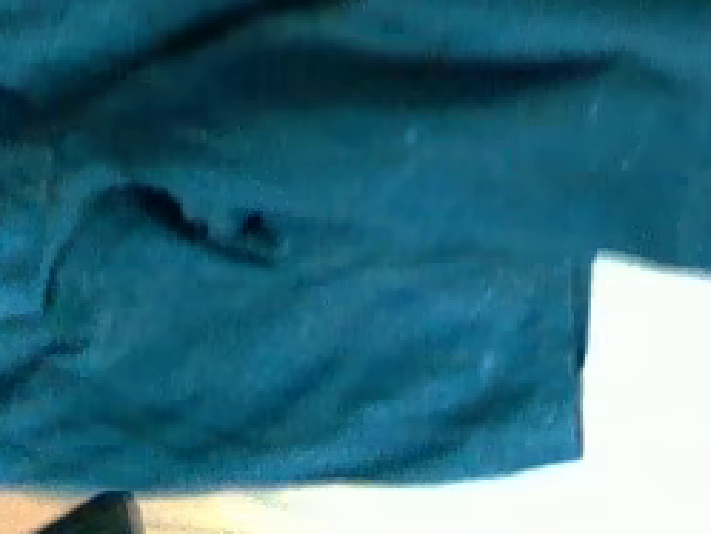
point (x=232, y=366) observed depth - 0.375 metres.
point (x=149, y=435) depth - 0.390 metres.
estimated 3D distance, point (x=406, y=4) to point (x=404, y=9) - 0.002 metres.
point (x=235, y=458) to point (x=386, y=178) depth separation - 0.096 metres.
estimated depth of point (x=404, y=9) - 0.274 metres.
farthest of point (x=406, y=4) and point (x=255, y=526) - Point (x=255, y=526).
